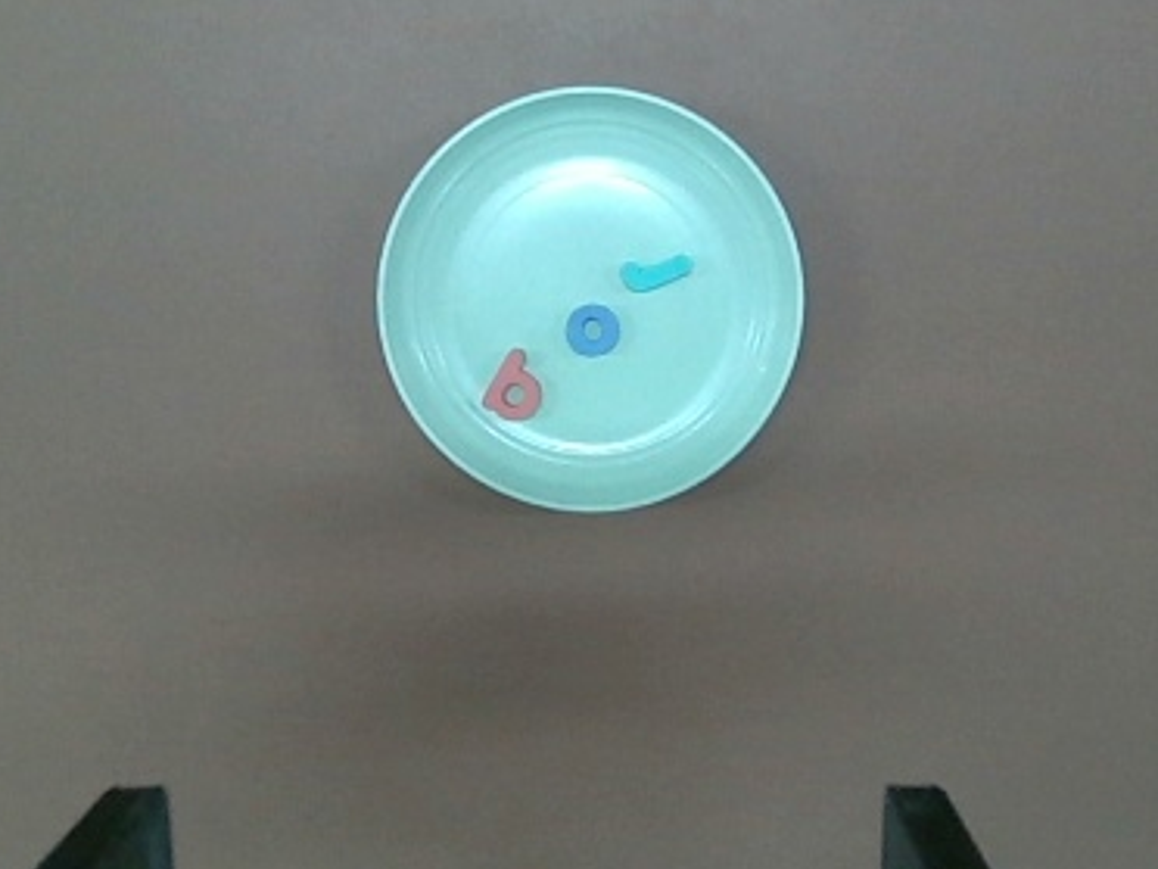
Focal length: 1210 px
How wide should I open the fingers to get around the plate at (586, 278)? Approx. 19.6 centimeters.
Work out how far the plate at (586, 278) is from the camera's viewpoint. Approx. 57.9 centimeters.
